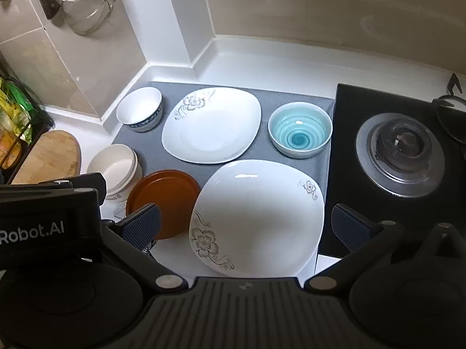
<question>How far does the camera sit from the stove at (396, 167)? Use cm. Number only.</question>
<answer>43.5</answer>
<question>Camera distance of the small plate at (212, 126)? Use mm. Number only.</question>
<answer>564</answer>
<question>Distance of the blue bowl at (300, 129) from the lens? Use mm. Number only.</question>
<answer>524</answer>
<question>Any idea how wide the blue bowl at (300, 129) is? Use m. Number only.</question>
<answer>0.122</answer>
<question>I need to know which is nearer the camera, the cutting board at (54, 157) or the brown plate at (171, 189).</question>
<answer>brown plate</answer>
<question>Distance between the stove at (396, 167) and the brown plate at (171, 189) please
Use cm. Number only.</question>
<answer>43.1</answer>
